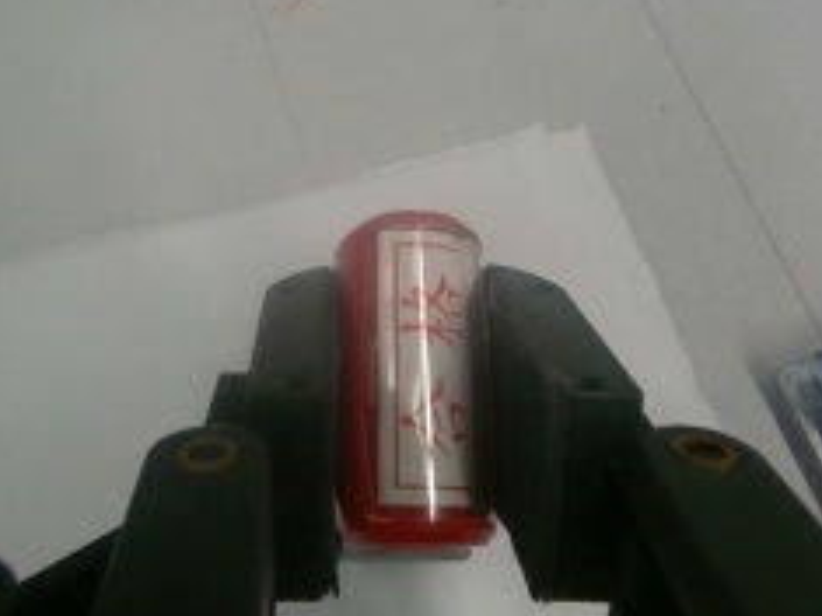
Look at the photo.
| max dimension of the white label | 3.4cm |
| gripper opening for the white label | 1.1cm |
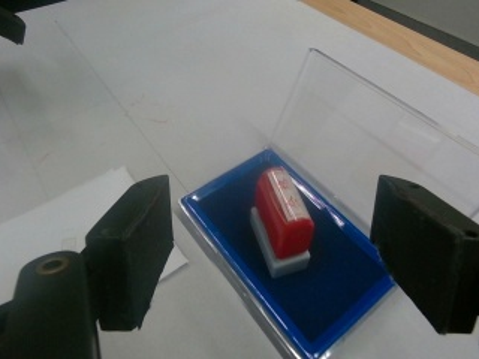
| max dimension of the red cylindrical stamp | 4.9cm |
